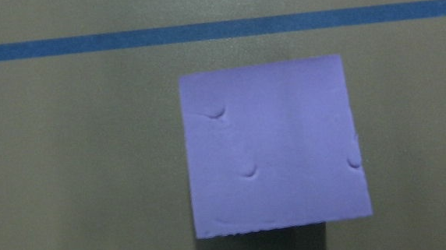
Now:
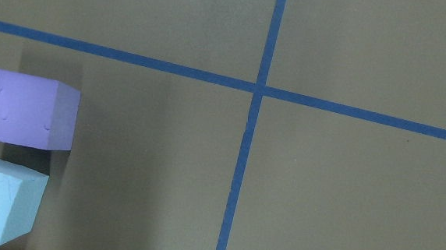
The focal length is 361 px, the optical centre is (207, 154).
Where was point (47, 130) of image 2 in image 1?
[356, 169]
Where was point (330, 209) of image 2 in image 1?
out of view
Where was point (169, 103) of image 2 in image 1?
out of view
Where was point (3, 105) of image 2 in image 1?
[238, 144]
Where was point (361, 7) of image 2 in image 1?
out of view
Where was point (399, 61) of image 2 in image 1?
out of view
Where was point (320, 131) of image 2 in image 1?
out of view
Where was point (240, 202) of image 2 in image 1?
out of view
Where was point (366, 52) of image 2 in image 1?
out of view
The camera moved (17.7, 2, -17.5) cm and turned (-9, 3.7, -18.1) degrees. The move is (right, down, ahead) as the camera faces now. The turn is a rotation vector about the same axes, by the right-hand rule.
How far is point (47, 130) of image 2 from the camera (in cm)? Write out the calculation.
In image 1: (356, 169)
Lens distortion: small
Corrected for the turn = (356, 169) rotated by (9, -3.7, 18.1) degrees = (326, 154)
Shift in x = 326 - 47 = 279 px
Pixels from centre = 326 - 207 = 119 px
Depth = (focal length × move right - pixels from centre × move ahead) / shift = (361 × 17.7 - 119 × (-17.5)) / 279 = (6389.7 - (-2082.5)) / 279 = 8472.2 / 279 = 30.4 cm
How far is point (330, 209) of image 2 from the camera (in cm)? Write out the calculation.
In image 1: out of view, so can't triangulate
Depth ≈ 38.0 cm
